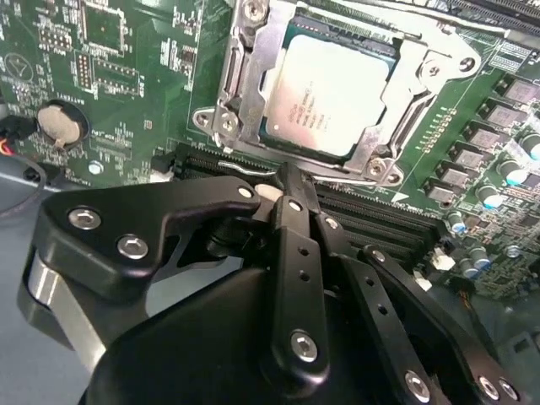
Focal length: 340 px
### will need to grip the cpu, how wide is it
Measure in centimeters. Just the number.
4.5

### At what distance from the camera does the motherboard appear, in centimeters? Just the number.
14.9

